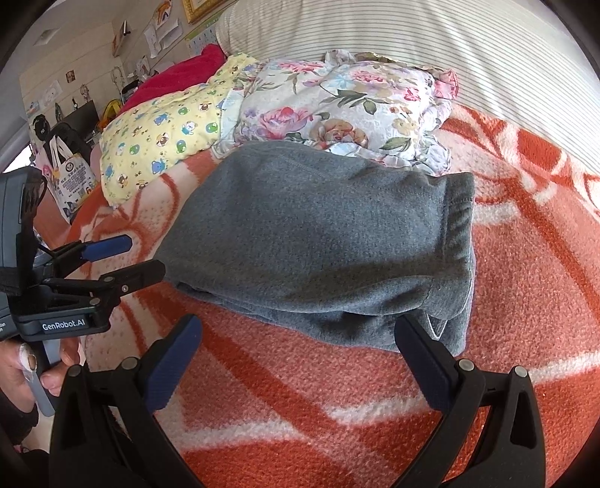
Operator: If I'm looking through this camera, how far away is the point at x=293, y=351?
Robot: 7.1 inches
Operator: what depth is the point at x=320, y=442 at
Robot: 5.2 inches
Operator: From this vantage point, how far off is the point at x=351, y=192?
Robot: 7.8 inches
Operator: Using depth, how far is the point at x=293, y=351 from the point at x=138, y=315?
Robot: 7.9 inches
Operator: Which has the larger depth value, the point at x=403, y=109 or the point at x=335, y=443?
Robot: the point at x=403, y=109
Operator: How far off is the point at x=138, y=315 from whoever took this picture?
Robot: 9.0 inches
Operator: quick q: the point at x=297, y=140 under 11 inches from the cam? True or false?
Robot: false
